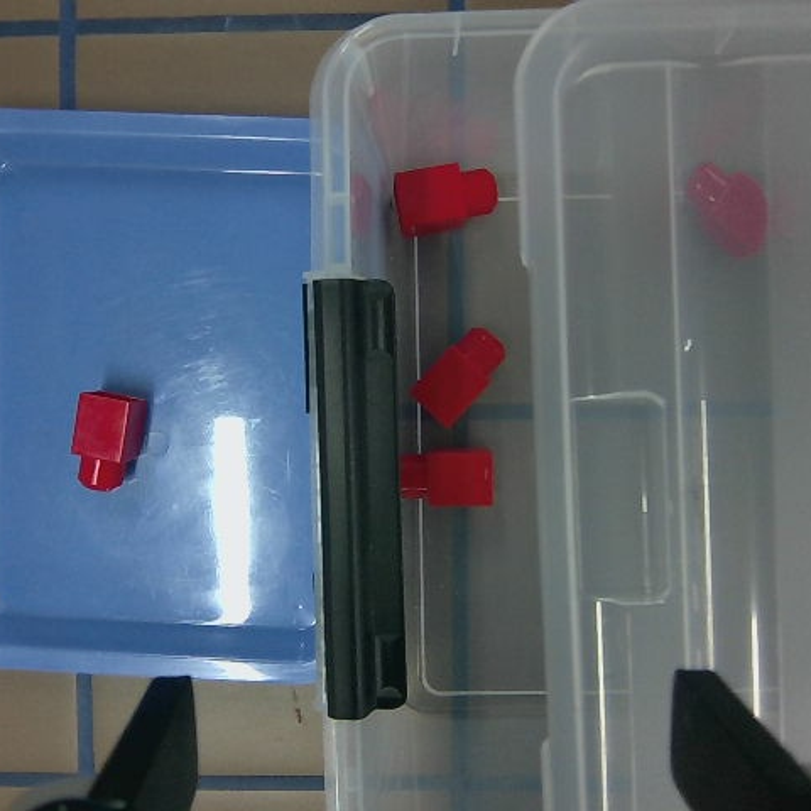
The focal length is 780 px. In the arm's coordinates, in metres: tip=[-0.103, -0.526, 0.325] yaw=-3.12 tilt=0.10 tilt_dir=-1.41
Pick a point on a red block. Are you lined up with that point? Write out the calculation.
Red block: pixel (110, 421)
Going straight down, the gripper lands at: (407, 547)
Error right in the picture: about -0.169 m
Error up in the picture: about 0.049 m
Picture right, in the arm's axes = (cos(yaw), sin(yaw)) = (cos(-3.12), sin(-3.12)) = (-1.000, -0.022)
Picture up, in the arm's axes = (-sin(yaw), cos(yaw)) = (0.022, -1.000)
Move = error right * picture right + error up * picture up = -0.169 * (-1.000, -0.022) + 0.049 * (0.022, -1.000) = (0.170, -0.045) m
Target = tip + move = (-0.103, -0.526) + (0.170, -0.045) = (0.067, -0.571) m
Length of the move = sqrt(0.170^2 + (-0.045)^2) = 0.176 m
Lined up (within 0.02 m)? 0.176 >= 0.02, so no
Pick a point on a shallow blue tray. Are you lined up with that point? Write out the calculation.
Shallow blue tray: pixel (117, 252)
Going straight down, the gripper lands at: (407, 547)
Error right in the picture: about -0.173 m
Error up in the picture: about 0.154 m
Picture right, in the arm's axes = (cos(yaw), sin(yaw)) = (cos(-3.12), sin(-3.12)) = (-1.000, -0.022)
Picture up, in the arm's axes = (-sin(yaw), cos(yaw)) = (0.022, -1.000)
Move = error right * picture right + error up * picture up = -0.173 * (-1.000, -0.022) + 0.154 * (0.022, -1.000) = (0.176, -0.150) m
Target = tip + move = (-0.103, -0.526) + (0.176, -0.150) = (0.073, -0.676) m
Length of the move = sqrt(0.176^2 + (-0.150)^2) = 0.231 m
Lined up (within 0.02 m)? 0.231 >= 0.02, so no
